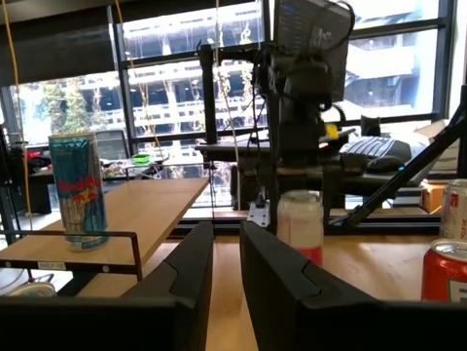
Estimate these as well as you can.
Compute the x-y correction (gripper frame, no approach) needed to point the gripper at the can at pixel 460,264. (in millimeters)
The gripper should go 263 mm to the right and 137 mm down.
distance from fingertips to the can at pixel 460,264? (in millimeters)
The can at pixel 460,264 is 344 mm away.
